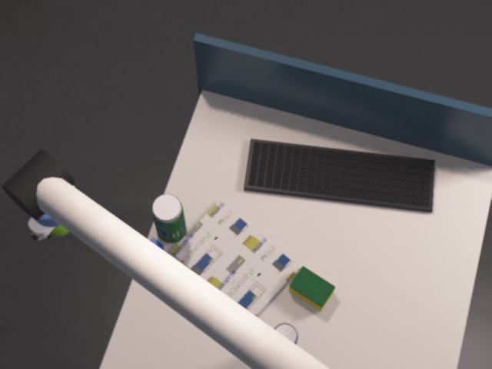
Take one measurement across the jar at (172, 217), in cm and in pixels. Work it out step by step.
Real size ≈ 6.5 cm
Edges: (154, 221), (184, 215)
Size in the image = √((184 − 154)² + (221 − 215)²) = 31 px
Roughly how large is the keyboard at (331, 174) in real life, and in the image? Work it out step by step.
Real size ≈ 43.0 cm
Edges: (247, 164), (432, 186)
Size in the image = √((432 − 247)² + (186 − 164)²) = 186 px
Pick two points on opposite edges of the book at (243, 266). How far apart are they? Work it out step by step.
Real size ≈ 23.9 cm
Edges: (195, 226), (275, 294)
Size in the image = √((275 − 195)² + (294 − 226)²) = 105 px
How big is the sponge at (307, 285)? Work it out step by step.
Real size ≈ 8.7 cm
Edges: (294, 277), (328, 299)
Size in the image = √((328 − 294)² + (299 − 277)²) = 40 px
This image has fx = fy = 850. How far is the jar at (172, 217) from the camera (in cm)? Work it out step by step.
Depth = focal length × real size ÷ size in the image = 850 × 6.5 ÷ 31 = 178.2 cm
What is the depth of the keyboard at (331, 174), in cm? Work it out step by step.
Depth = focal length × real size ÷ size in the image = 850 × 43.0 ÷ 186 = 196.5 cm
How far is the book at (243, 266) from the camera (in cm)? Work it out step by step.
Depth = focal length × real size ÷ size in the image = 850 × 23.9 ÷ 105 = 193.5 cm
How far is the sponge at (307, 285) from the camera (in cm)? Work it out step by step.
Depth = focal length × real size ÷ size in the image = 850 × 8.7 ÷ 40 = 184.9 cm
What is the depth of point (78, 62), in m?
3.16
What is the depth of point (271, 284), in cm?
185.9
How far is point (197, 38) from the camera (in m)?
1.87
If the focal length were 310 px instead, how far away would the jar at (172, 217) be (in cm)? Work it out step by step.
Depth = focal length × real size ÷ size in the image = 310 × 6.5 ÷ 31 = 65.0 cm
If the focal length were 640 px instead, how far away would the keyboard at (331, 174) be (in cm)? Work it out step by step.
Depth = focal length × real size ÷ size in the image = 640 × 43.0 ÷ 186 = 148.0 cm
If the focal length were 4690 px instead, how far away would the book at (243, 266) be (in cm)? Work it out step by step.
Depth = focal length × real size ÷ size in the image = 4690 × 23.9 ÷ 105 = 1067.5 cm
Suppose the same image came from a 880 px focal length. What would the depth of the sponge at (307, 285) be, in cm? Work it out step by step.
Depth = focal length × real size ÷ size in the image = 880 × 8.7 ÷ 40 = 191.4 cm
